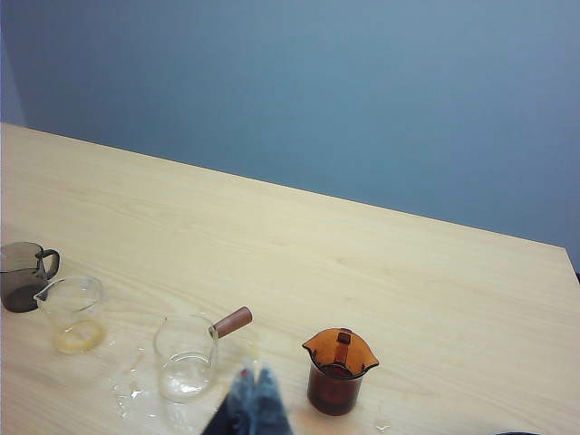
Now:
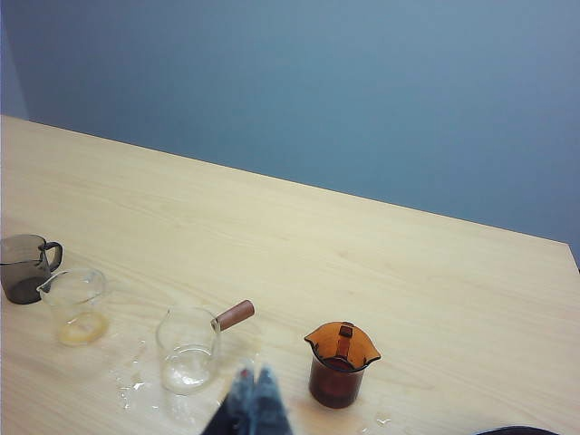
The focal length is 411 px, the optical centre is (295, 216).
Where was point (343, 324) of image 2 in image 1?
[341, 331]
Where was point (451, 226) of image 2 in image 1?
[449, 231]
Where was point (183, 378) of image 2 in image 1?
[181, 386]
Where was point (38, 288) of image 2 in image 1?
[35, 296]
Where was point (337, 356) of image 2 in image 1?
[335, 363]
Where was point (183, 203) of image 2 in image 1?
[181, 209]
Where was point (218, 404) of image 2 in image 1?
[216, 411]
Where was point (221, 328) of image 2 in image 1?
[219, 335]
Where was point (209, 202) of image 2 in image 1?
[207, 208]
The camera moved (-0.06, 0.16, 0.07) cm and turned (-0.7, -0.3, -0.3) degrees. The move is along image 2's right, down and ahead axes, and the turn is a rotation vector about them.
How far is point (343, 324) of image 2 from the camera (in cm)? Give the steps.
Match in image 1: (341, 331)
Lens distortion: small
With the camera's turn undone = (341, 331) rotated by (0.7, 0.3, 0.3) degrees = (342, 326)
Shift in y = 326 - 324 = 2 px, too small to triangulate
Depth by eye ≈ 41.6 cm
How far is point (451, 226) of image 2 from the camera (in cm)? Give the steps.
Match in image 1: (449, 231)
Lens distortion: small
With the camera's turn undone = (449, 231) rotated by (0.7, 0.3, 0.3) degrees = (451, 227)
Shift in y = 227 - 226 = 1 px, too small to triangulate
Depth by eye ≈ 71.3 cm
